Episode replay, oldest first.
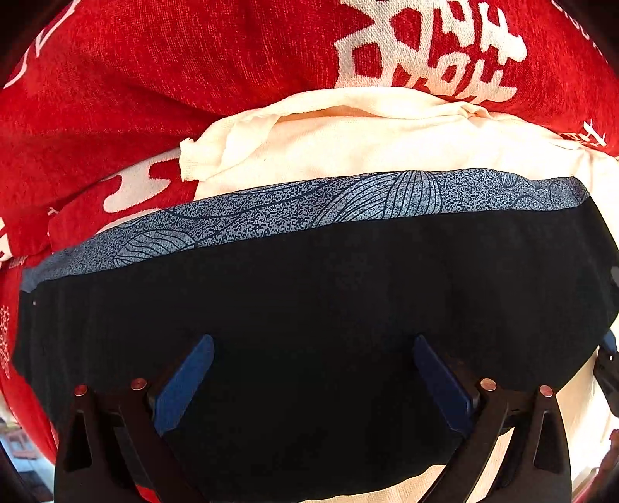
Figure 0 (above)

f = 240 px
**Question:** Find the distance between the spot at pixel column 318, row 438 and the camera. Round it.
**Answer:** 11 cm

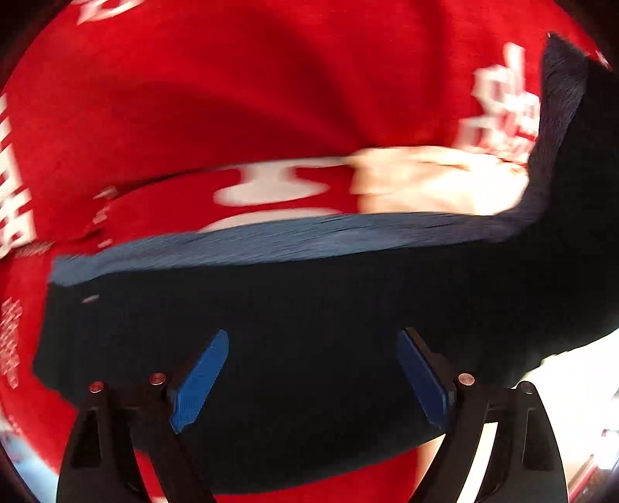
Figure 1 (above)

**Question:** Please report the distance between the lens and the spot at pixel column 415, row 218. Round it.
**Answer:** 25 cm

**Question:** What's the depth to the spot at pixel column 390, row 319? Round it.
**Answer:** 20 cm

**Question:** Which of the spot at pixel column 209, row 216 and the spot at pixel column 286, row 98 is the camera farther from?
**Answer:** The spot at pixel column 209, row 216

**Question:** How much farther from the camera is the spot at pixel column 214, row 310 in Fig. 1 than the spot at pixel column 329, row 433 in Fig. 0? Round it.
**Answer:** 9 cm

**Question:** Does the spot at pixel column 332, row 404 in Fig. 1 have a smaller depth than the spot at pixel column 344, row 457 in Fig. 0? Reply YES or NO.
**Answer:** NO

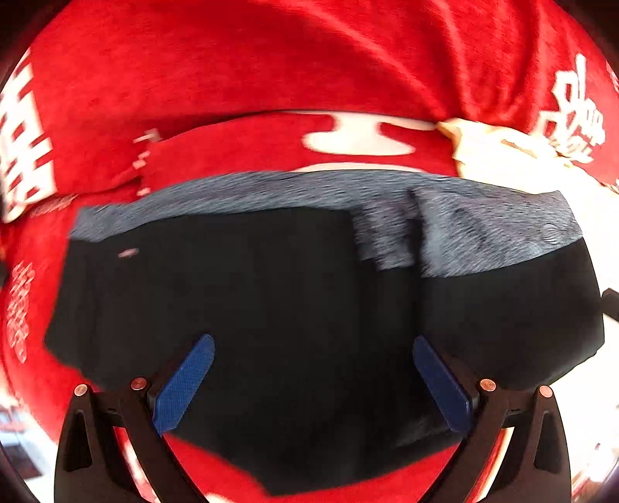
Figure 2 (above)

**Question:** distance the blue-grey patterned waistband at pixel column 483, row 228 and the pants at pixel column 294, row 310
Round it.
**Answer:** 14 cm

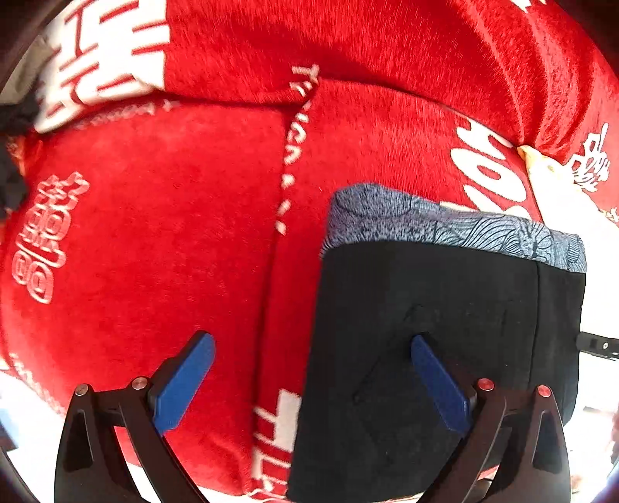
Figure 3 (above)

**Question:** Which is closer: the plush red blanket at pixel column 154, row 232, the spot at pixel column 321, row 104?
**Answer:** The plush red blanket at pixel column 154, row 232

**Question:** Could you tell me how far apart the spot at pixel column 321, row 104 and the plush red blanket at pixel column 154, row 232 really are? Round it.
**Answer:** 24 cm

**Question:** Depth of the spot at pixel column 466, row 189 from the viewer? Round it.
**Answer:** 21 cm

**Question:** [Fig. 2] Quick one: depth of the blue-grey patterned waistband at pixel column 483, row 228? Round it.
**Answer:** 13 cm

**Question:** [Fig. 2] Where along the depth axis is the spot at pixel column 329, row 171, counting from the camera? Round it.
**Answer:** 17 cm

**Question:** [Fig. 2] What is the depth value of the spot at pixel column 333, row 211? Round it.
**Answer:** 16 cm

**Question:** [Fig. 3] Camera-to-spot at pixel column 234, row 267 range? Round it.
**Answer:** 20 cm

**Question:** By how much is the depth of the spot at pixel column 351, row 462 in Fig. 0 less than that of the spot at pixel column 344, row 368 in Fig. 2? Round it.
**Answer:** 4 cm

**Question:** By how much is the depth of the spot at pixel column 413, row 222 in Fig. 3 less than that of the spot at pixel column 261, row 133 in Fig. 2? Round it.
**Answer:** 9 cm

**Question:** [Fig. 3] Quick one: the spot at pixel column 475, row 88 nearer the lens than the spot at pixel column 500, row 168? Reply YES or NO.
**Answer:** YES

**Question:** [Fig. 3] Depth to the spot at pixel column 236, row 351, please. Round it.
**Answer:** 19 cm

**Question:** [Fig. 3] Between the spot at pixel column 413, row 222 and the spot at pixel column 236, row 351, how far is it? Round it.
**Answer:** 17 cm

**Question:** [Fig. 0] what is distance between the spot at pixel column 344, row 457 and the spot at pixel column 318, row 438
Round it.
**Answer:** 2 cm

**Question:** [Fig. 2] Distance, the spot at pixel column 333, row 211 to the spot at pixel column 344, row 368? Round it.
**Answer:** 10 cm

